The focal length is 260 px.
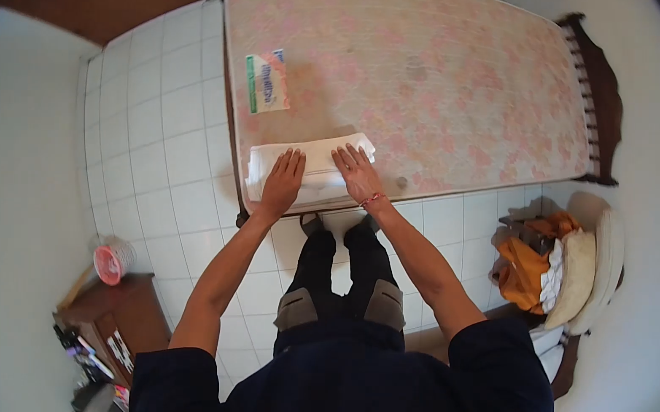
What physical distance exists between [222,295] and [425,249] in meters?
0.392

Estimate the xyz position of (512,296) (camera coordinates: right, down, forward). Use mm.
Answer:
(1178, 562, 1283)

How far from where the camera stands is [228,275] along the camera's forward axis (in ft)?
1.450

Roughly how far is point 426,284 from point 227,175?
1.252 m

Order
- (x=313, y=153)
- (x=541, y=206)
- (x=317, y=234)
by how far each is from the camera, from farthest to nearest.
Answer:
(x=541, y=206), (x=317, y=234), (x=313, y=153)

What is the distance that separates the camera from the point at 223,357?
158.4cm

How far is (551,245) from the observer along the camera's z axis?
105.2 centimetres

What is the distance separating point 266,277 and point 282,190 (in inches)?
41.15

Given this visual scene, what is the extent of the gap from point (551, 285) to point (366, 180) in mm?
1359

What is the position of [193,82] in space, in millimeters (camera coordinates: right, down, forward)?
(-803, -755, 1271)

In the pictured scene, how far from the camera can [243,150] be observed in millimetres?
856

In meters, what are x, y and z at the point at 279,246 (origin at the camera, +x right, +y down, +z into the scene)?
(-0.282, 0.224, 1.430)

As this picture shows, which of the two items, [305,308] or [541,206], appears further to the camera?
[541,206]

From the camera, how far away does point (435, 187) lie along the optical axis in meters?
0.940

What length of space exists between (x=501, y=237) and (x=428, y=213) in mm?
559

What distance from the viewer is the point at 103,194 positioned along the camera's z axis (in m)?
1.349

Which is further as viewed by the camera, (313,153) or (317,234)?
(317,234)

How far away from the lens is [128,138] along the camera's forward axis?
129.1 cm

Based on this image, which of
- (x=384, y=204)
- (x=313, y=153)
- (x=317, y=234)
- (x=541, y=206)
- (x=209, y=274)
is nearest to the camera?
(x=209, y=274)

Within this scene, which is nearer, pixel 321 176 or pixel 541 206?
pixel 321 176

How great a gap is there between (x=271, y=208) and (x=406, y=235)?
296mm

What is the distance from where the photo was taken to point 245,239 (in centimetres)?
49.5

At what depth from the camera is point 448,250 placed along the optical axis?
1.533m
